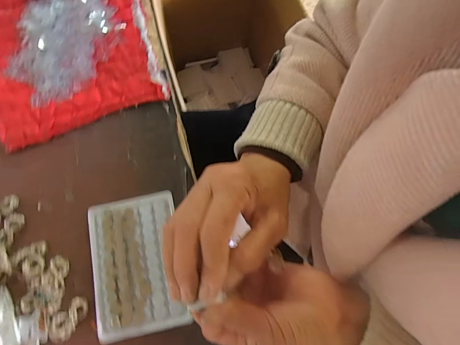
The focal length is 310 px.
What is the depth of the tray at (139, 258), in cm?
31.9
